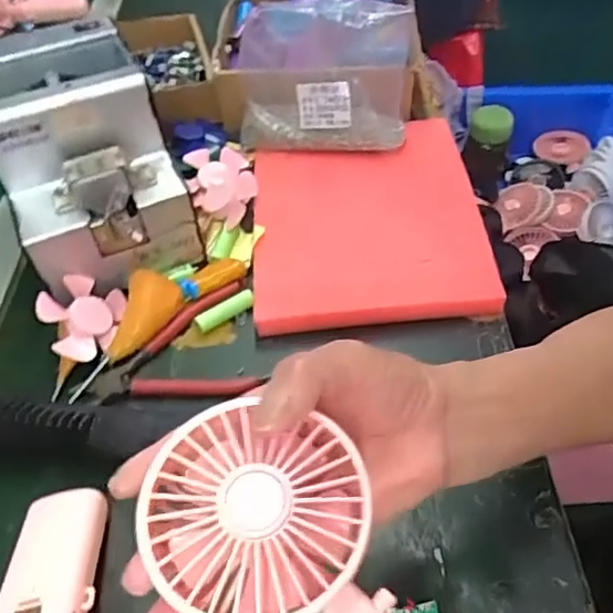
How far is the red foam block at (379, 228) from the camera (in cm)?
56.1
